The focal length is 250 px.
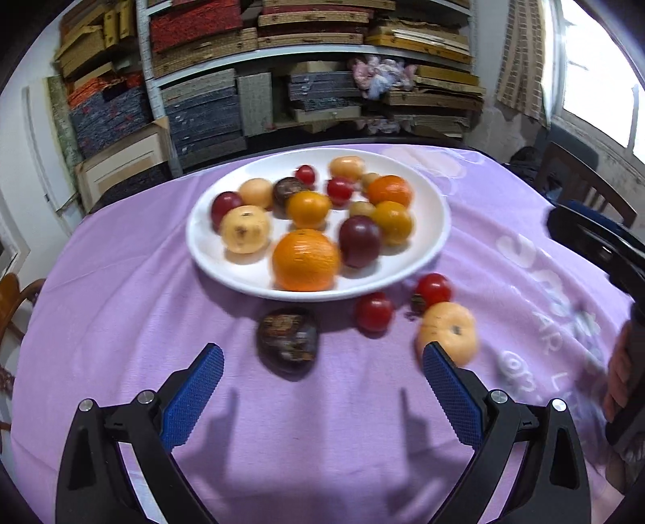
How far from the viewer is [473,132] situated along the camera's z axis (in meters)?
1.31

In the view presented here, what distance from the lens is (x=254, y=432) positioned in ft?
0.41

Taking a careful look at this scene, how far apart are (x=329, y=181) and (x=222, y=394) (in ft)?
0.73

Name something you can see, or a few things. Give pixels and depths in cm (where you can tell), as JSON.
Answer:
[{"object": "dark brown fruit", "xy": [287, 337], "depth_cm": 14.7}, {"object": "dark chair", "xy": [581, 181]}, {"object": "white plate", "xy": [210, 258]}, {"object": "pale orange fruit", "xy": [448, 333], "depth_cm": 13.4}]

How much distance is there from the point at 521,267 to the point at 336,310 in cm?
20.2

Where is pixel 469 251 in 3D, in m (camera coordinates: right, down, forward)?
(0.146, -0.022, 0.216)

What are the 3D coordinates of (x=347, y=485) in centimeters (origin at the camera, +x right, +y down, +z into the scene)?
(1.3, 11.8, 10.0)

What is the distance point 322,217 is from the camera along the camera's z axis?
21.9 centimetres

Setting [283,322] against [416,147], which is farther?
[416,147]

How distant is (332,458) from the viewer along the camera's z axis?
11.2 cm

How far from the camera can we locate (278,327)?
0.503ft

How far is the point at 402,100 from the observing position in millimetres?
1025

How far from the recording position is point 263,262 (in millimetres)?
208

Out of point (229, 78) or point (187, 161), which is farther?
point (187, 161)

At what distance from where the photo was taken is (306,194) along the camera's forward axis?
0.21 metres

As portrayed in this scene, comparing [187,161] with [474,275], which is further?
[187,161]

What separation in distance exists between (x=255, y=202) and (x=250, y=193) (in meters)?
0.01

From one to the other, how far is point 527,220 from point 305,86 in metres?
1.21
